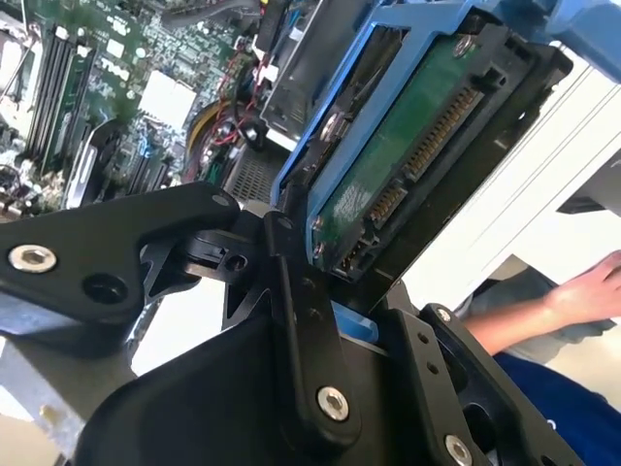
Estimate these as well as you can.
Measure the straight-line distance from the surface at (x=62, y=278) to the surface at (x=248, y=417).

4.2 centimeters

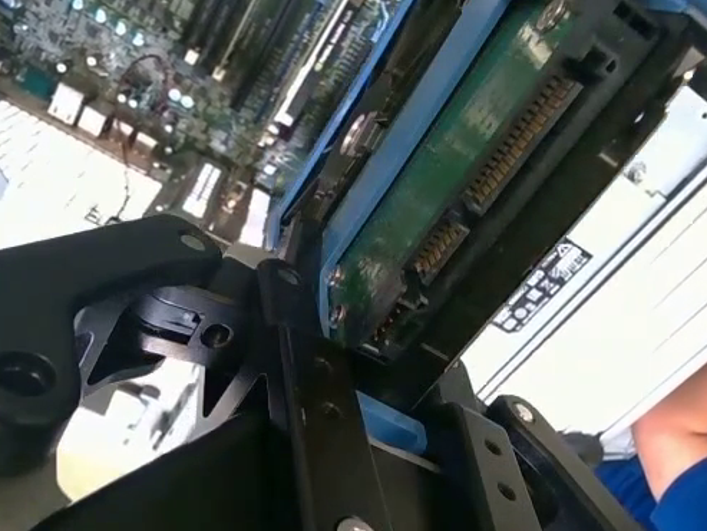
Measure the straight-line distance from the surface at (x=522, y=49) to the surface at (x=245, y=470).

8.3 centimeters

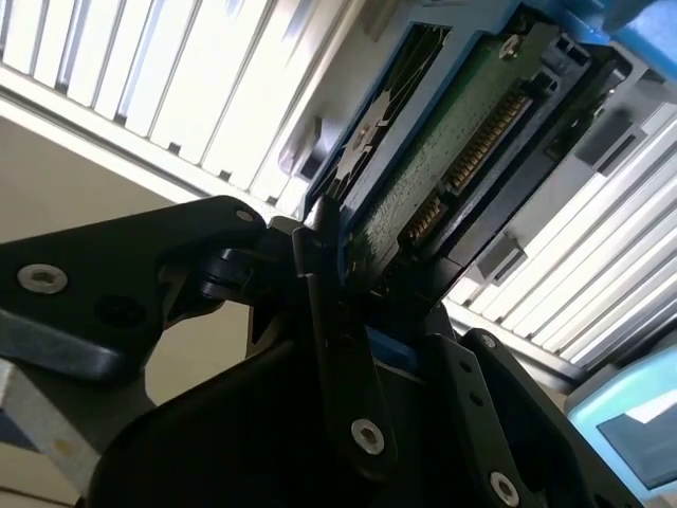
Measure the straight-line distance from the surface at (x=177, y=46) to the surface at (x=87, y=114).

8.8 centimeters

